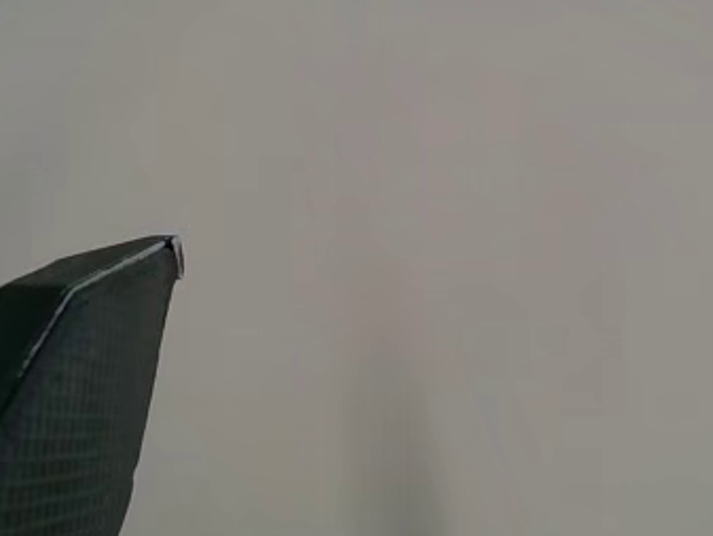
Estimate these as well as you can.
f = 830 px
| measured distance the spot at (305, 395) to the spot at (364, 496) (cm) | 2.8 |
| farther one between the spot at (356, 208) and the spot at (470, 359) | spot at (356, 208) |
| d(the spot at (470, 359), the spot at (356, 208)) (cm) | 6.3 |
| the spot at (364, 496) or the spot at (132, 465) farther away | spot at (364, 496) |
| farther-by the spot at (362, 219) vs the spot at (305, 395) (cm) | 5.1 |
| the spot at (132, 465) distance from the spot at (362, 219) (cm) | 15.0 |
